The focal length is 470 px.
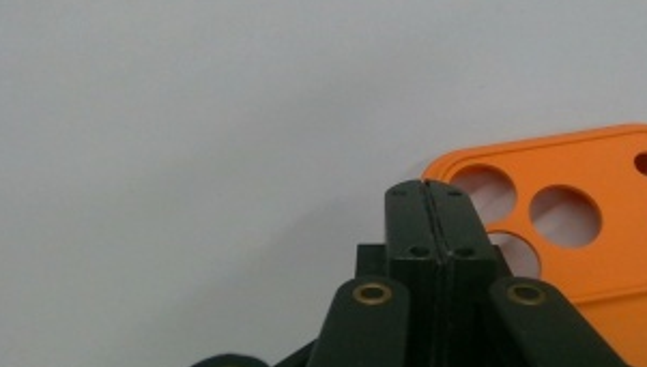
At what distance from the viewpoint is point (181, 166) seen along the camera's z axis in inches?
5.89

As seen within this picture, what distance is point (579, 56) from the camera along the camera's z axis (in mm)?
148

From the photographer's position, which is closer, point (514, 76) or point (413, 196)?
point (413, 196)

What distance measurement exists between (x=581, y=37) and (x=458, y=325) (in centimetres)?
13.2

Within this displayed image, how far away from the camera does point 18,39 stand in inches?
7.58

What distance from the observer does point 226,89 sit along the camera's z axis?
0.164m

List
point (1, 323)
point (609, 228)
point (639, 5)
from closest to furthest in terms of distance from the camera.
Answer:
point (609, 228) → point (1, 323) → point (639, 5)

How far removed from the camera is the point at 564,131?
0.134 meters

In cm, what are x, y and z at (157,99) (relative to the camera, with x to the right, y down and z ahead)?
(-5.6, -2.9, 16.6)

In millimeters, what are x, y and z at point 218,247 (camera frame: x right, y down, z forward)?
(-29, 18, 133)

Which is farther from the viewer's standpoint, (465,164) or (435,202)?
(465,164)

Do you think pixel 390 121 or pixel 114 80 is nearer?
pixel 390 121

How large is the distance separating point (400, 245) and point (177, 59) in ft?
0.447

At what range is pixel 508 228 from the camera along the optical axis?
0.356 feet

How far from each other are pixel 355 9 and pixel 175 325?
0.124 meters

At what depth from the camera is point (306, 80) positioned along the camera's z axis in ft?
0.526

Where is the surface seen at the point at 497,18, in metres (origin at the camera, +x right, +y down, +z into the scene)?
(0.063, -0.060, 0.162)

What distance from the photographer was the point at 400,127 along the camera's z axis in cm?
14.5

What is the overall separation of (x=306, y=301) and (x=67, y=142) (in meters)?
0.099

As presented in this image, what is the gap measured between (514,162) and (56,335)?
0.421 ft

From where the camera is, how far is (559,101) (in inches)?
5.52

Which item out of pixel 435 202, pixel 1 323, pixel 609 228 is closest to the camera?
pixel 435 202

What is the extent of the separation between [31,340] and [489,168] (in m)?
0.128
